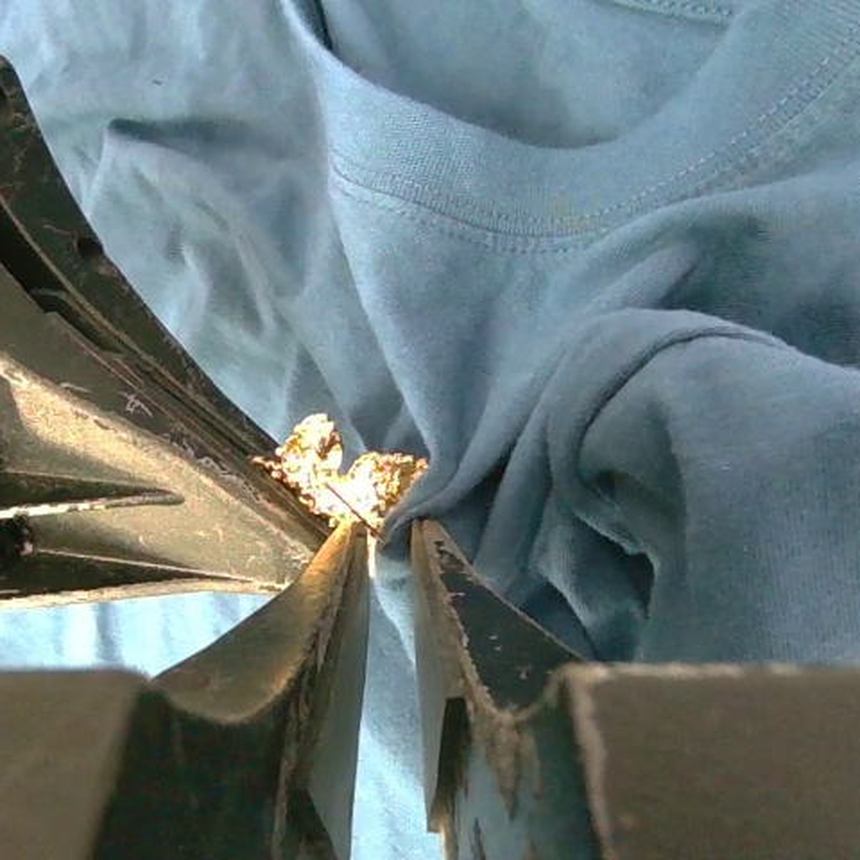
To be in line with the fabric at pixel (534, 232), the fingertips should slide 2.9 cm to the right.
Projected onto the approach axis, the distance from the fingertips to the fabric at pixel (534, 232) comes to 4.7 cm.
